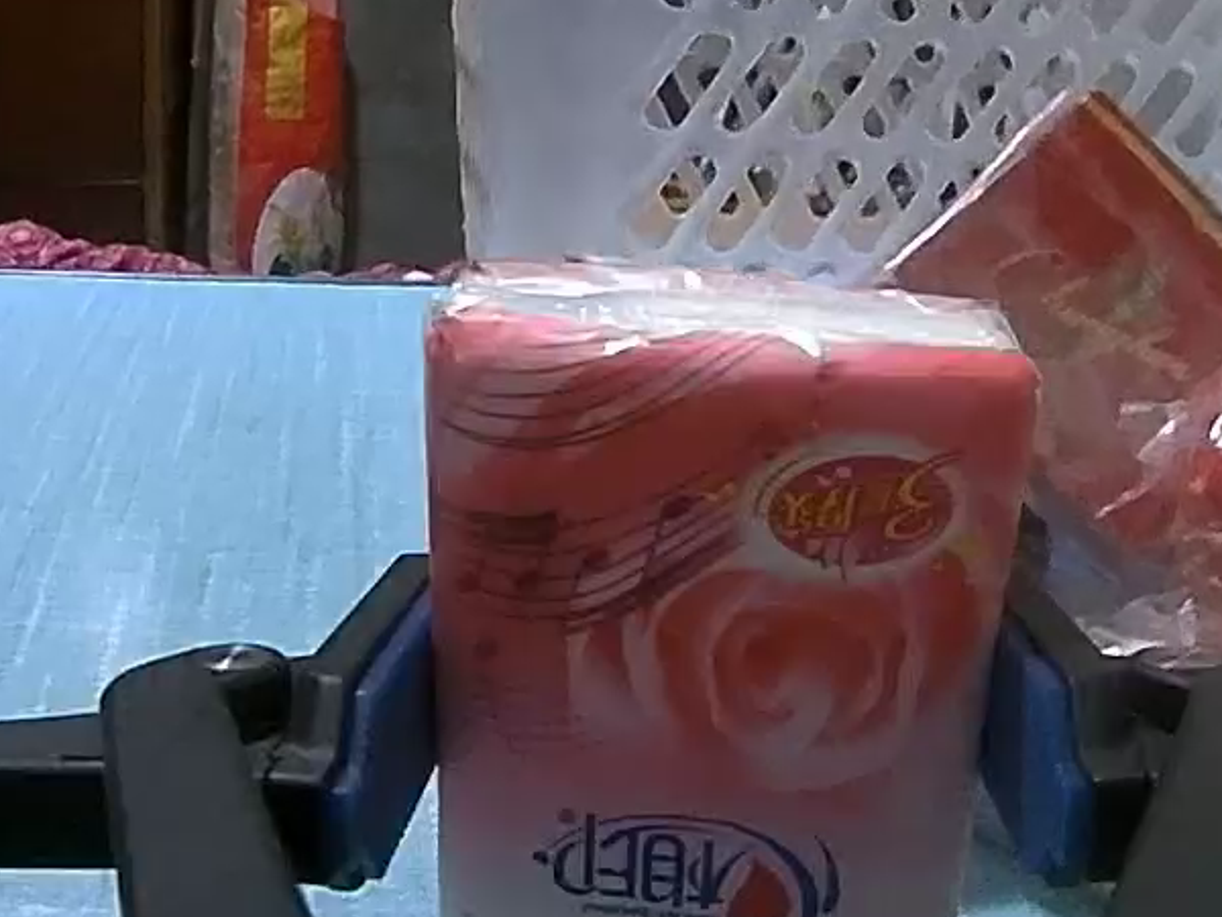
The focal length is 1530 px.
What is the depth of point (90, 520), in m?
0.270
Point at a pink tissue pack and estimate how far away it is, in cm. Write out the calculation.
Position in the image: (724, 630)
Edges: (433, 628), (990, 651)
Size in the image = sqrt((990 - 433)^2 + (651 - 628)^2) = 557 px
True size: about 5.0 cm
Depth = focal length * true size / size in the image = 1530 * 5.0 / 557 = 13.7 cm
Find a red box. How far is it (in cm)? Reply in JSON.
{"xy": [1106, 272], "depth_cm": 22.0}
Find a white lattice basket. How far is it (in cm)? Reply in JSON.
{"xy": [903, 21], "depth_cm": 32.9}
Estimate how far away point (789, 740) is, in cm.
13.1
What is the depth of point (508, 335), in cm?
13.2
